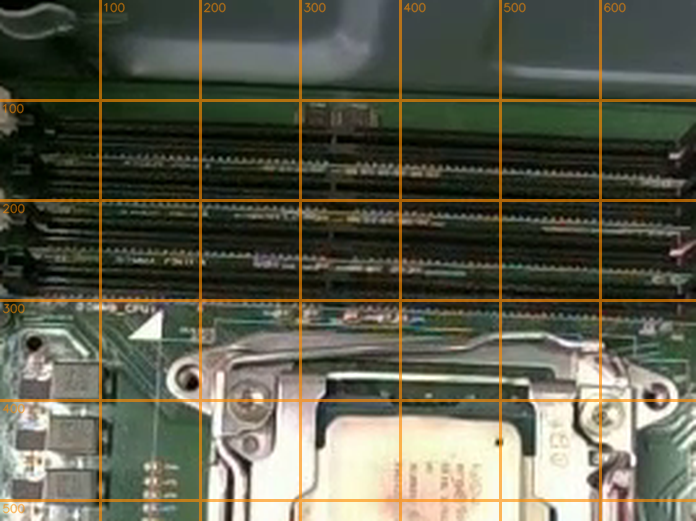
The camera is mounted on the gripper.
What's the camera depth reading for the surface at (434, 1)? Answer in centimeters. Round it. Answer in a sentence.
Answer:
The surface at (434, 1) sits 19 centimeters from the camera.
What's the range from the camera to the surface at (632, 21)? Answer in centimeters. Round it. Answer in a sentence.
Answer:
The z-distance from the camera to the surface at (632, 21) is 20 centimeters.
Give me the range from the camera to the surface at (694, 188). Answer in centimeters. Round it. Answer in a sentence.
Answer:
From the lens, the surface at (694, 188) is about 21 centimeters away.
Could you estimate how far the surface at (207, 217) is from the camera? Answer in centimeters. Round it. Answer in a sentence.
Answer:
In camera coordinates, the surface at (207, 217) has a depth of 21 centimeters.
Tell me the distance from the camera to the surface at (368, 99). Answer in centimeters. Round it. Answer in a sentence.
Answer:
The estimated depth of the surface at (368, 99) from the camera is 22 centimeters.
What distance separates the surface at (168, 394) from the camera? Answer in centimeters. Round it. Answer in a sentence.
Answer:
Relative to the camera, the surface at (168, 394) sits at a depth of 21 centimeters.
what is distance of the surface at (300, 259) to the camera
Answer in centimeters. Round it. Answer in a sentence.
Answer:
From the viewpoint of this photo, the surface at (300, 259) is 21 centimeters away.
